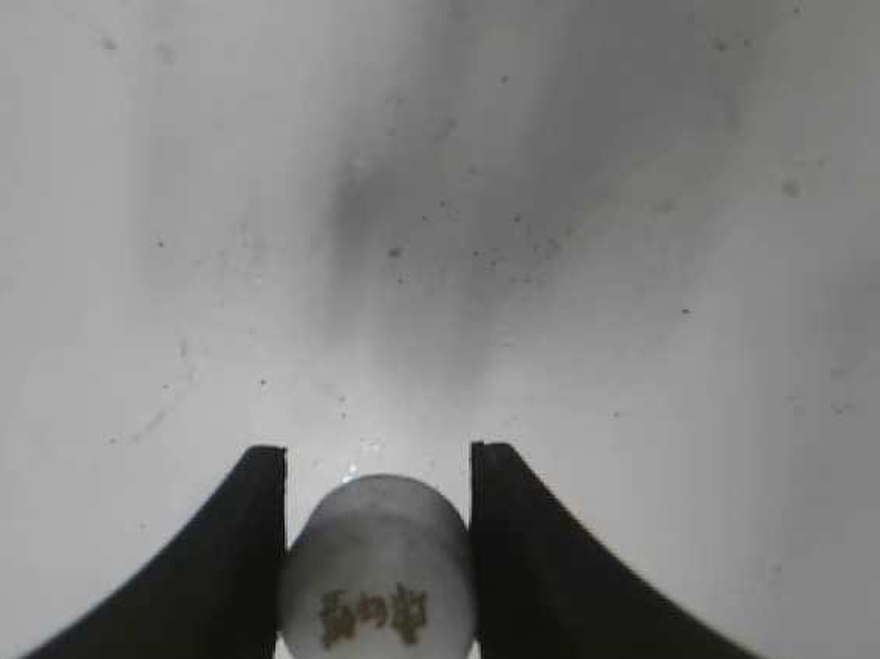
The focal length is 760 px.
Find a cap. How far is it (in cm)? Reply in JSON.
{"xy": [375, 591], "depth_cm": 10.4}
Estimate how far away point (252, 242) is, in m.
0.148
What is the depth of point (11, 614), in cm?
19.3
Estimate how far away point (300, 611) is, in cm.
10.5
